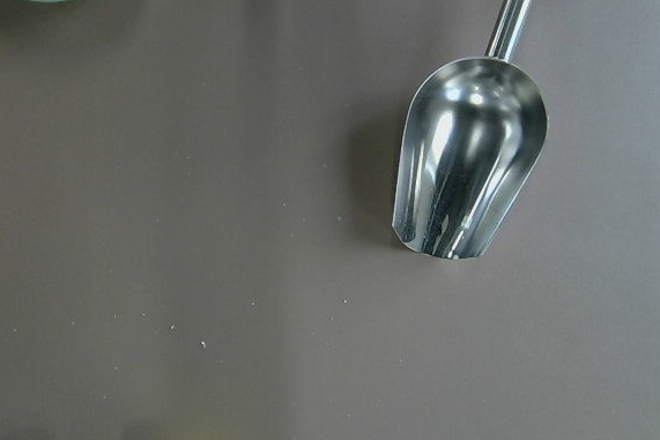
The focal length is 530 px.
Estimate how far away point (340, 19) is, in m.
0.41
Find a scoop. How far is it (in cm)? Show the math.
Position in the image: (468, 153)
Opposite edges: (429, 76), (544, 105)
Size in pixels = √((544 - 429)² + (105 - 76)²) = 119 px
Physical size ≈ 8.0 cm
Depth = focal length × physical size / size in pixels = 530 × 8.0 / 119 = 35.6 cm
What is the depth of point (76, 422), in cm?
41.0
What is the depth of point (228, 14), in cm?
41.7
